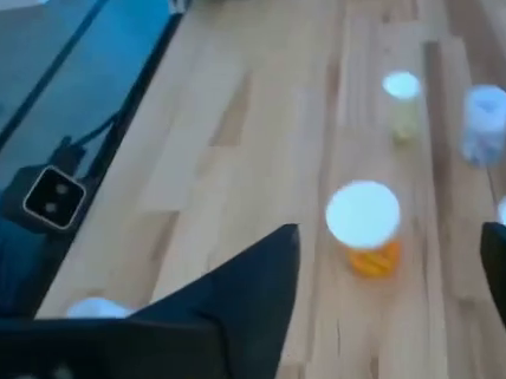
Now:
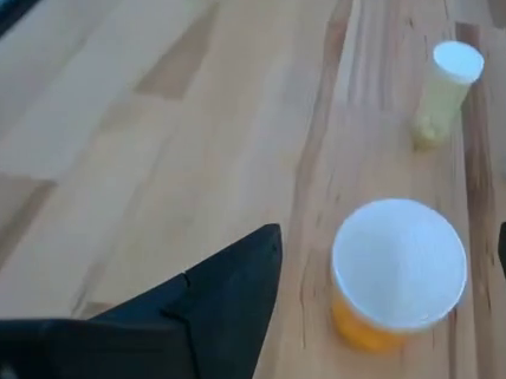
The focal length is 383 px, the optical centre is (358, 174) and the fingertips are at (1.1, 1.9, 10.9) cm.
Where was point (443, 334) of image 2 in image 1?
[419, 257]
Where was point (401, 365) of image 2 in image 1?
[393, 280]
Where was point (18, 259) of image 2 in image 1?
[170, 257]
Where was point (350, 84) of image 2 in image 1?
[347, 110]
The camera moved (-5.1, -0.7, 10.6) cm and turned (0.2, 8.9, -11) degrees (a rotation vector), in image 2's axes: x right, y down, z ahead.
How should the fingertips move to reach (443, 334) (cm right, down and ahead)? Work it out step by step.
Match in image 1: (419, 257)
Lens distortion: small
With the camera's turn undone = (419, 257) rotated by (-0.2, -8.9, 11) degrees = (343, 262)
Parallax in x = 343 - 443 = -100 px
Pixels from centre = 343 - 358 = -15 px
Depth = (focal length * move right - pixels from centre * move ahead) / parallax = (383 * (-5.1) - (-15) * 10.6) / (-100) = (-1953.3 - (-159)) / (-100) = -1794.3 / (-100) = 17.9 cm
Right of the camera = (x - centre x) * depth / focal length = (443 - 358) * 17.9 / 383 = 4.0 cm
Down from the camera = (y - centre y) * depth / focal length = (334 - 174) * 17.9 / 383 = 7.5 cm
From the fingertips = (right, down, depth) - fingertips = (4.0, 7.5, 17.9) - (1.1, 1.9, 10.9) = (2.9, 5.6, 7.0) cm
Between the fingers? no
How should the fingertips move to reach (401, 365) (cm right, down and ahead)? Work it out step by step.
Match in image 1: (393, 280)
Lens distortion: small
With the camera's turn undone = (393, 280) rotated by (-0.2, -8.9, 11) degrees = (313, 281)
Parallax in x = 313 - 401 = -88 px
Pixels from centre = 313 - 358 = -45 px
Depth = (focal length * move right - pixels from centre * move ahead) / parallax = (383 * (-5.1) - (-45) * 10.6) / (-88) = (-1953.3 - (-477)) / (-88) = -1476.3 / (-88) = 16.8 cm
Right of the camera = (x - centre x) * depth / focal length = (401 - 358) * 16.8 / 383 = 1.9 cm
Down from the camera = (y - centre y) * depth / focal length = (365 - 174) * 16.8 / 383 = 8.4 cm
From the fingertips = (right, down, depth) - fingertips = (1.9, 8.4, 16.8) - (1.1, 1.9, 10.9) = (0.8, 6.5, 5.9) cm
Between the fingers? no
